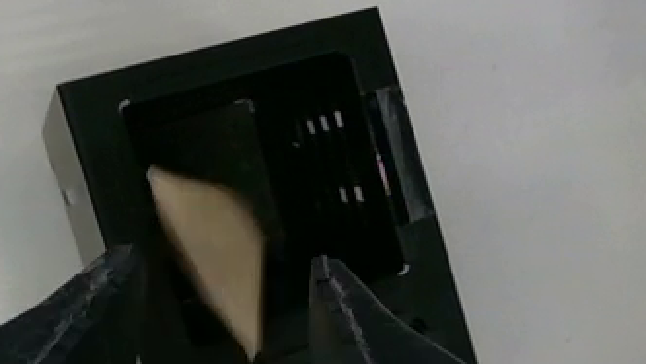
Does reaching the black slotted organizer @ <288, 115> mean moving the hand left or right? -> Right
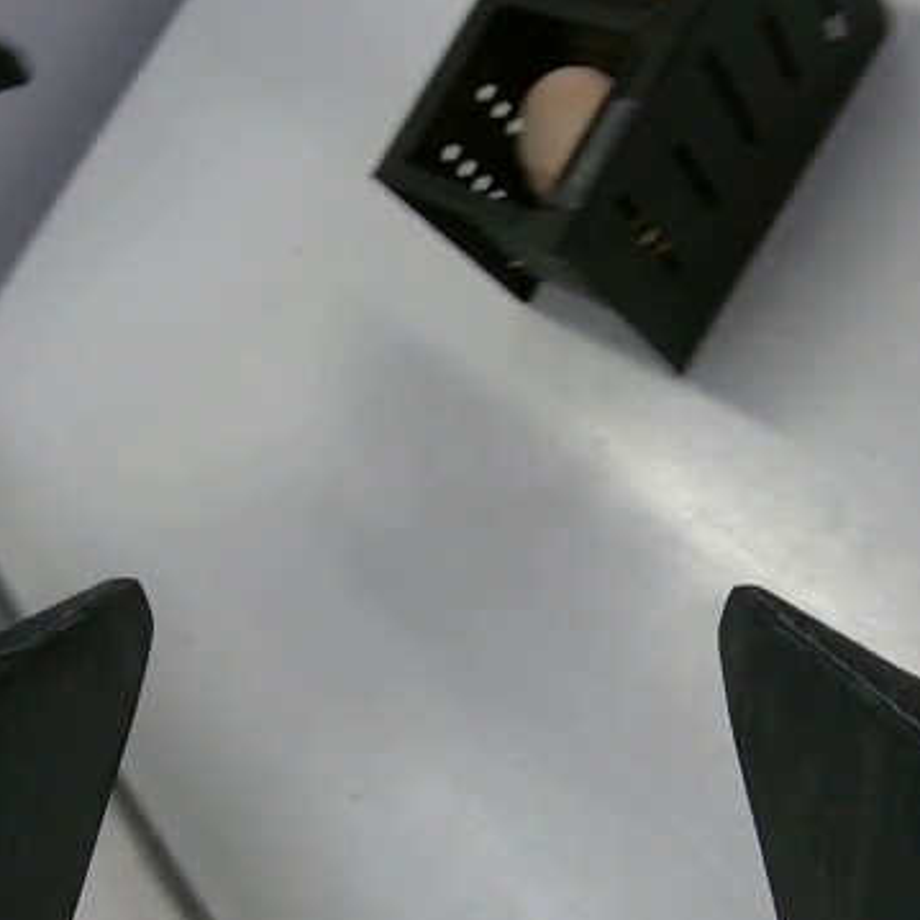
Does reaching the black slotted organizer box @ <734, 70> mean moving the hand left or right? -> Right
